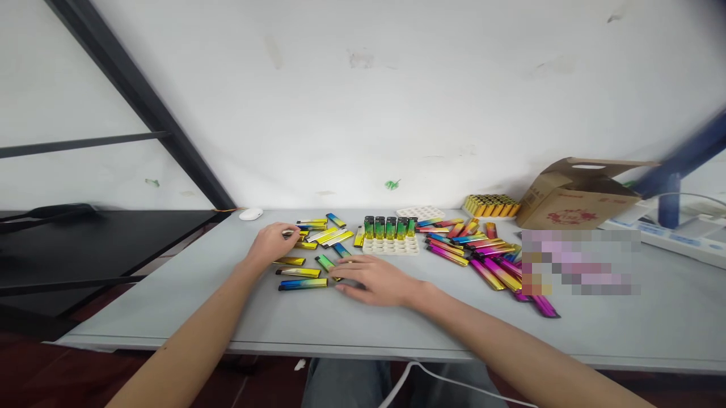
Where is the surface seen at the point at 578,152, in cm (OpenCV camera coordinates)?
(54.4, -17.8, 46.5)

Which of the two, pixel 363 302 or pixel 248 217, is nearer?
pixel 363 302

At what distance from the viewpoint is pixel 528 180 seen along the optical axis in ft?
1.60

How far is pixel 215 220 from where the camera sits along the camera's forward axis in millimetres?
538

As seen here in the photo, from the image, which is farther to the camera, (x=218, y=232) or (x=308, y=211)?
(x=308, y=211)

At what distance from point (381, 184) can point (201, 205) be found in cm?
59.1

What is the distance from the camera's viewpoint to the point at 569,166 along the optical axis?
0.39 m

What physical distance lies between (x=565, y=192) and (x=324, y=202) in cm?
57.3

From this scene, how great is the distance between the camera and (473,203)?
488mm

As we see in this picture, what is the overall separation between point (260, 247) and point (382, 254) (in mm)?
232

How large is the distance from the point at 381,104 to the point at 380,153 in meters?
0.13

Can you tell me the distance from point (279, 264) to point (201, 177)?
15.41 inches

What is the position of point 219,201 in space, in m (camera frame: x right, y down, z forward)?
(-0.437, -0.012, 0.535)

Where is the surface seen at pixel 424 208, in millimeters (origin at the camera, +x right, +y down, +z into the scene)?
(175, 14, 543)

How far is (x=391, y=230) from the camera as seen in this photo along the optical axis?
40.4 cm

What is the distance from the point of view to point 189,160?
446 mm

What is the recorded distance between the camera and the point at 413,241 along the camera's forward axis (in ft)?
1.33

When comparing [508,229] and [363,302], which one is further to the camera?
[508,229]

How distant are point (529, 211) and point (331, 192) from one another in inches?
20.11

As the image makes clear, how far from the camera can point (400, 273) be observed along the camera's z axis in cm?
28.2

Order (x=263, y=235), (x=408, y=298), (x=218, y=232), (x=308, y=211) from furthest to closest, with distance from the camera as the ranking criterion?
(x=308, y=211) > (x=218, y=232) > (x=263, y=235) > (x=408, y=298)

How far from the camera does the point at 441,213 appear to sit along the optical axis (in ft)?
1.67

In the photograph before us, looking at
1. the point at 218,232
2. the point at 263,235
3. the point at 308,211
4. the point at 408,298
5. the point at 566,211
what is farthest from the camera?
the point at 308,211
